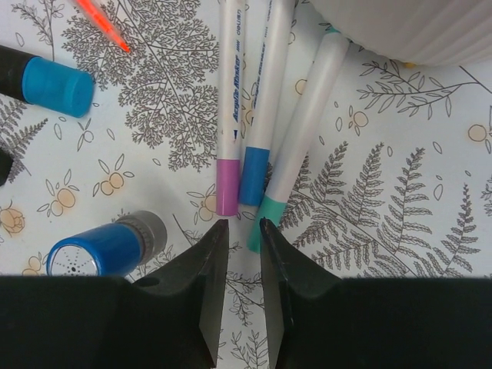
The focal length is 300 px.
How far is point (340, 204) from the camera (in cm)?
16.1
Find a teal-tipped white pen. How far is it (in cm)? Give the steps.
Location: (324, 72)
Endpoints: (285, 137), (309, 146)
Apparent span = √((309 − 285)² + (146 − 137)²) = 26 px
True span ≈ 1.3 cm
Depth = focal length × true span / apparent span = 300 × 1.3 / 26 = 15.0 cm
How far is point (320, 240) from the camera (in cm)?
16.4
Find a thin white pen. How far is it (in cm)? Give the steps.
Location: (269, 46)
Endpoints: (253, 99), (278, 103)
Apparent span = √((278 − 253)² + (103 − 99)²) = 25 px
True span ≈ 1.3 cm
Depth = focal length × true span / apparent span = 300 × 1.3 / 25 = 15.6 cm
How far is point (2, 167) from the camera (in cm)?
18.4
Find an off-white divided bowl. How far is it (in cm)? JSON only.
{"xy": [431, 32], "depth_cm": 9.7}
